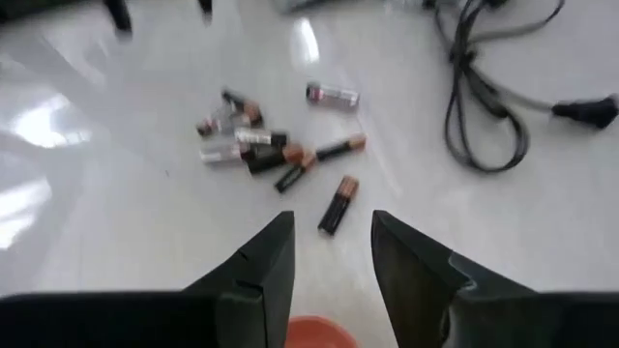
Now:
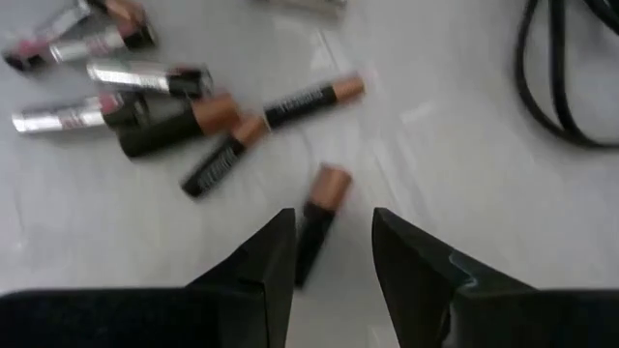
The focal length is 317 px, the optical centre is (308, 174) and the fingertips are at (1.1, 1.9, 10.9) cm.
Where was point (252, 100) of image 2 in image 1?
[310, 147]
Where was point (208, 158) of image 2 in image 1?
[288, 173]
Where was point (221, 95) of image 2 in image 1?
[296, 144]
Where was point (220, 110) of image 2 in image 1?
[295, 151]
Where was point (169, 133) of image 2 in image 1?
[269, 162]
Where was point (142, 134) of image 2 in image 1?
[257, 162]
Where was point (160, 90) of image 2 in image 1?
[266, 143]
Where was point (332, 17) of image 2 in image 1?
[352, 111]
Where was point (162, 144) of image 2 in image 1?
[266, 167]
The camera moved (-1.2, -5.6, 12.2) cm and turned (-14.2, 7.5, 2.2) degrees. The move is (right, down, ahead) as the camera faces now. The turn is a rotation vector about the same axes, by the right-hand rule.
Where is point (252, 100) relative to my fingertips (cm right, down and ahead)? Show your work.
Same point in image 1: (310, 147)
Lens distortion: small
Without the rotation = (310, 147) rotated by (14.2, -7.5, -2.2) degrees = (264, 65)
Parallax in y = 65 - 100 = -35 px
Pixels from centre = 65 - 174 = -109 px
Depth = (focal length * move down - pixels from centre * move ahead) / parallax = (317 * (-5.6) - (-109) * 12.2) / (-35) = (-1775.2 - (-1329.8)) / (-35) = -445.4 / (-35) = 12.7 cm
Right of the camera = (x - centre x) * depth / focal length = (252 - 308) * 12.7 / 317 = -2.2 cm
Down from the camera = (y - centre y) * depth / focal length = (100 - 174) * 12.7 / 317 = -3.0 cm
From the fingertips = (right, down, depth) - fingertips = (-2.2, -3.0, 12.7) - (1.1, 1.9, 10.9) = (-3.3, -4.9, 1.8) cm
Between the fingers? no
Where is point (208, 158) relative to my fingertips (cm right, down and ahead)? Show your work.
Same point in image 1: (288, 173)
Lens distortion: small
Without the rotation = (288, 173) rotated by (14.2, -7.5, -2.2) degrees = (243, 94)
Parallax in y = 94 - 158 = -64 px
Pixels from centre = 94 - 174 = -80 px
Depth = (focal length * move down - pixels from centre * move ahead) / parallax = (317 * (-5.6) - (-80) * 12.2) / (-64) = (-1775.2 - (-976)) / (-64) = -799.2 / (-64) = 12.5 cm
Right of the camera = (x - centre x) * depth / focal length = (208 - 308) * 12.5 / 317 = -3.9 cm
Down from the camera = (y - centre y) * depth / focal length = (158 - 174) * 12.5 / 317 = -0.6 cm
From the fingertips = (right, down, depth) - fingertips = (-3.9, -0.6, 12.5) - (1.1, 1.9, 10.9) = (-5.0, -2.5, 1.6) cm
Between the fingers? no
